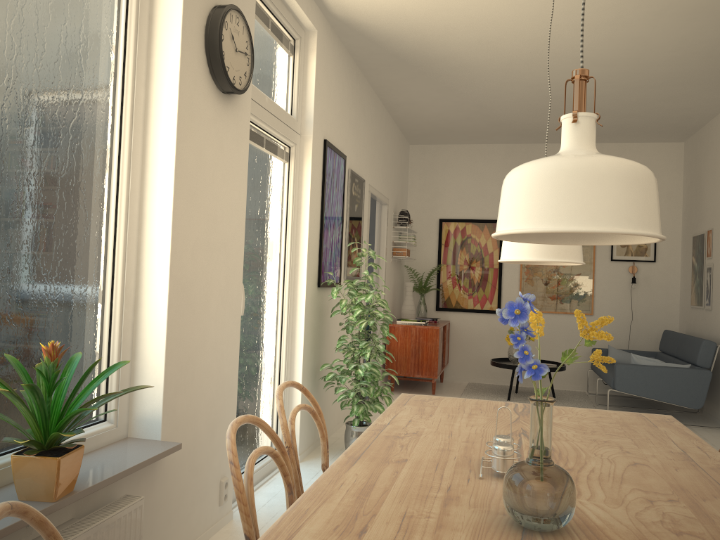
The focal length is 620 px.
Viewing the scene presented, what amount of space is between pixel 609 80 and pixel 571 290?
9.39 feet

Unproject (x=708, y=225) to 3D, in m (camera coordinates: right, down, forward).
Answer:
(3.44, -0.40, 6.15)

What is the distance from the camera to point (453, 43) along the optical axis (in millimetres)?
4508

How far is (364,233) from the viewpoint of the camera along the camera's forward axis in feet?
18.1

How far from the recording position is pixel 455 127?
6.88 metres

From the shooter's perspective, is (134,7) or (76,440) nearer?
(76,440)

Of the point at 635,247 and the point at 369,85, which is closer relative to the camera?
the point at 369,85

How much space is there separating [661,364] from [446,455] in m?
4.85

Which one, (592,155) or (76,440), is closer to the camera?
(592,155)

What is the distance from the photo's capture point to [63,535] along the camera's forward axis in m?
1.72

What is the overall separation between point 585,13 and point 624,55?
2.76 ft

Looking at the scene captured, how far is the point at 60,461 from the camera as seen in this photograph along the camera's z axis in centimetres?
165

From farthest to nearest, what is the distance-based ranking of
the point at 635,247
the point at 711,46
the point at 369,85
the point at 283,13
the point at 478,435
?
the point at 635,247 → the point at 369,85 → the point at 711,46 → the point at 283,13 → the point at 478,435

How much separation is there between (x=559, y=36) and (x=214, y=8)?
2673 millimetres

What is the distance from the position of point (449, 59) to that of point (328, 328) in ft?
7.42

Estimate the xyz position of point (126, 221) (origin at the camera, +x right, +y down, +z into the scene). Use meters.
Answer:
(-0.86, -0.16, 2.31)

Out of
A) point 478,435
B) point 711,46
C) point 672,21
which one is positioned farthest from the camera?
point 711,46

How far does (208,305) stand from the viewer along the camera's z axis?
8.71 feet

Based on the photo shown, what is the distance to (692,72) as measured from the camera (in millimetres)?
4872

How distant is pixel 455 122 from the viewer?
6.67 meters

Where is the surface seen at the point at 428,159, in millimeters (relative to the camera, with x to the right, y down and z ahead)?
(854, -1314, 7769)

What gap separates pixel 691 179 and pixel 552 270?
1.76 meters

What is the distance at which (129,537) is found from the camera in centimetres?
197
